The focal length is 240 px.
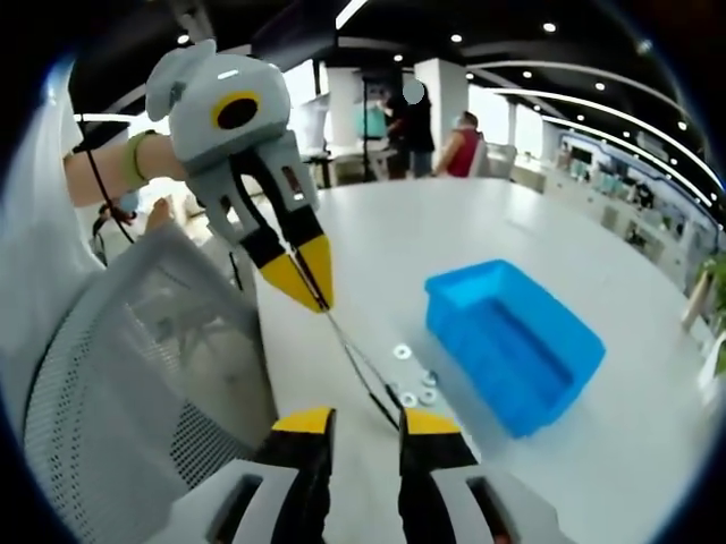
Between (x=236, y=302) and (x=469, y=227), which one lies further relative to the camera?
(x=469, y=227)

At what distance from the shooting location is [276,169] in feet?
0.447

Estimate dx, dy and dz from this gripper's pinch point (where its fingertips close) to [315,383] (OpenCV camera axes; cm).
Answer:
(-4.8, 2.0, 7.3)

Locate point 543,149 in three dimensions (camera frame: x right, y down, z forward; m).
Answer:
(4.462, -3.551, 4.001)

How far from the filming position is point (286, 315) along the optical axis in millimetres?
270

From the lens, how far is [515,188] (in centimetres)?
86.8

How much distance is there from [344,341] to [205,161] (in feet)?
0.649

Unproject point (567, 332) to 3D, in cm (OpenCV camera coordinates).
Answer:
(20.2, 4.2, 17.6)

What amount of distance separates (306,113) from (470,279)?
916 millimetres

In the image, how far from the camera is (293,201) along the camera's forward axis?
142 mm

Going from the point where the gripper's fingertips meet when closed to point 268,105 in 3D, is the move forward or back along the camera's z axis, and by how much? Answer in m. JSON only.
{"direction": "back", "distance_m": 0.030}

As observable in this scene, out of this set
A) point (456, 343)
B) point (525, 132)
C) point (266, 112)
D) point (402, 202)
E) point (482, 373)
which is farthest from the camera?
point (525, 132)

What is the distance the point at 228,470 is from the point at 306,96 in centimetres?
429.2

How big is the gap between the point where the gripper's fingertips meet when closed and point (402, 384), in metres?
0.078

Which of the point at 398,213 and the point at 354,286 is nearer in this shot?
the point at 354,286

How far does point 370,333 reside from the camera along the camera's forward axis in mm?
245

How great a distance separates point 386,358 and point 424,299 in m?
0.099

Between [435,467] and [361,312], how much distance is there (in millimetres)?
220

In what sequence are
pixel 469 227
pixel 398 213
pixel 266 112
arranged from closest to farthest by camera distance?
pixel 266 112
pixel 469 227
pixel 398 213

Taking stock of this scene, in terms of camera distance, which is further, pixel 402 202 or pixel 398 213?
pixel 402 202

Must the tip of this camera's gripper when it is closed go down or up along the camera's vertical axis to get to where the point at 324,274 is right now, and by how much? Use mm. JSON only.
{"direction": "up", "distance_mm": 72}

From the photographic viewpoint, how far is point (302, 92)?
9.065 feet

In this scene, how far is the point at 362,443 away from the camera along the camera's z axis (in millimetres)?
154

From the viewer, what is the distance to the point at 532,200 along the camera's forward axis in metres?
0.730

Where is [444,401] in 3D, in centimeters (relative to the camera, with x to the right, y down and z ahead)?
(6.5, 9.3, 17.9)

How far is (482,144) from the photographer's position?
1225 mm

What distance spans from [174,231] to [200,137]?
14.6cm
